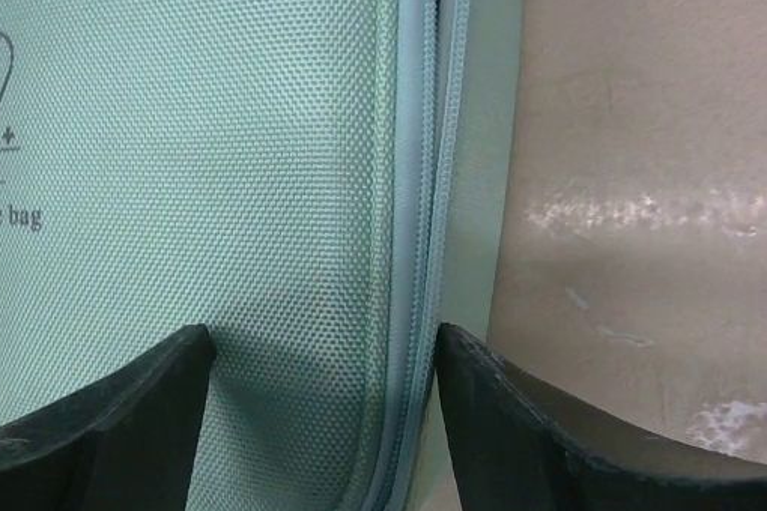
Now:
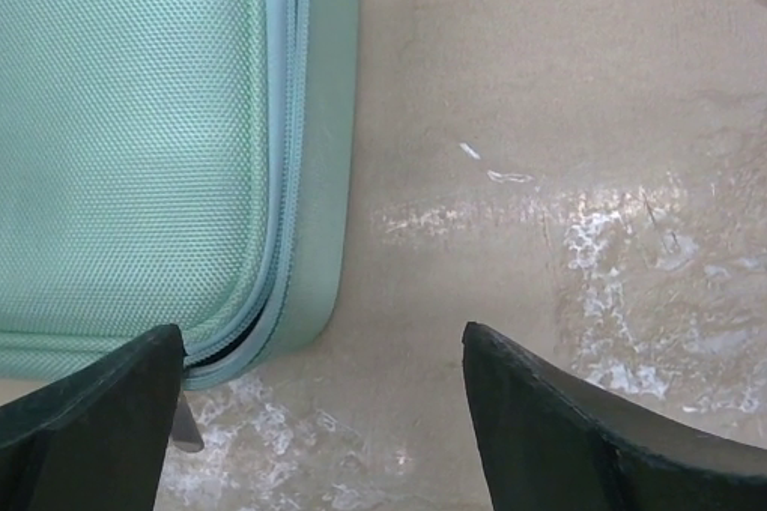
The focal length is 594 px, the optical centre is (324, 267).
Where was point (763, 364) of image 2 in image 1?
out of view
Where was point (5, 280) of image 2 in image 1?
hidden
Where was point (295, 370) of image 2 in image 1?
hidden
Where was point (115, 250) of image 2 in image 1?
hidden
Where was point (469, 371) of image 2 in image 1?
on the gripper
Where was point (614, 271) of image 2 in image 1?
hidden
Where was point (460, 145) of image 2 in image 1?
[566, 289]
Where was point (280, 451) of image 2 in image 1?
out of view
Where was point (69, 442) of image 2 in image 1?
on the gripper
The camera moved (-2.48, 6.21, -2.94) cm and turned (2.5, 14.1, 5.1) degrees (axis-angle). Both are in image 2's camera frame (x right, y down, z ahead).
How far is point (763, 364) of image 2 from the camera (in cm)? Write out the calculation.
In image 1: out of view, so can't triangulate
Estimated depth ~ 22.1 cm
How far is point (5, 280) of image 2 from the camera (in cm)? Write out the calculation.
In image 1: hidden, so can't triangulate
Estimated depth ~ 18.3 cm
